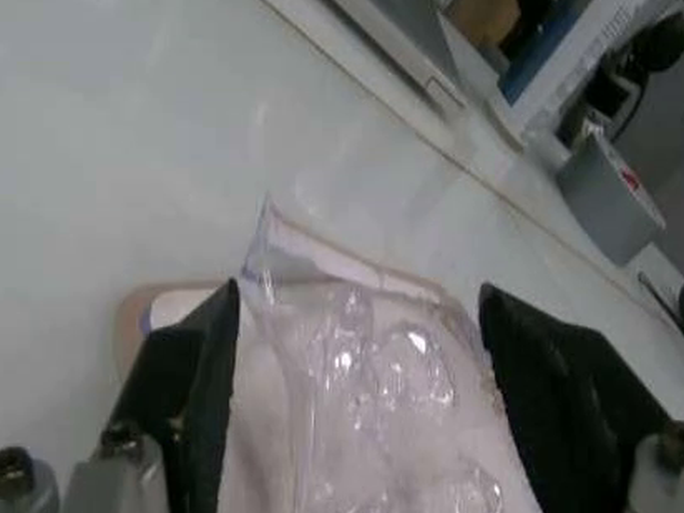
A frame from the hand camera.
From the camera, how far is the spot at pixel (381, 307)?
A) 0.112 m
B) 0.212 m
B
From where the camera sits, does the spot at pixel (646, 317) lie nearer than the spot at pixel (4, 402)?
A) No
B) Yes
A
What's the distance to the spot at pixel (284, 473) from the camera position?
A) 0.251 m
B) 0.150 m
B
Need depth of the spot at pixel (417, 259) from the camera.
A) 0.185 m
B) 0.275 m
C) 0.124 m
B
what is distance of the spot at pixel (331, 9) to the camera
A) 0.388 m
B) 0.177 m
C) 0.848 m
D) 0.081 m
A
please estimate depth for the spot at pixel (628, 334)
A) 0.907 m
B) 0.462 m
B
